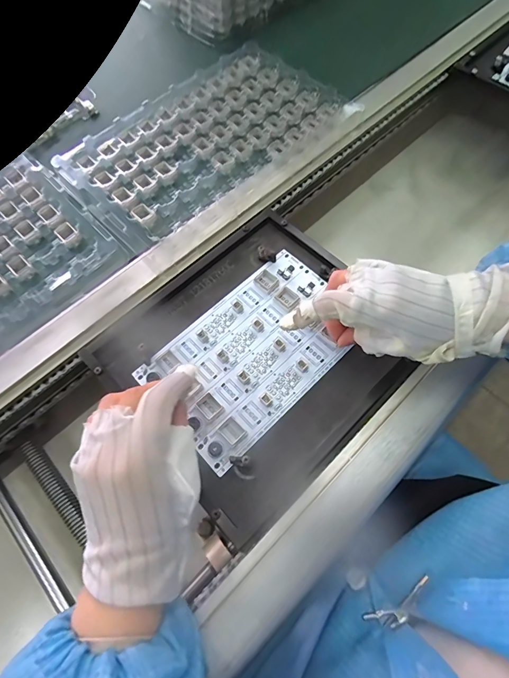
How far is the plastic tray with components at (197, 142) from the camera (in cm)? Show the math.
Opposite edges: (89, 210), (308, 74)
True size ≈ 31.5 cm
Size in pixels = √((308 - 89)² + (210 - 74)²) = 258 px
Focal length ≈ 370 px
Depth = focal length × true size / size in pixels = 370 × 31.5 / 258 = 45.2 cm
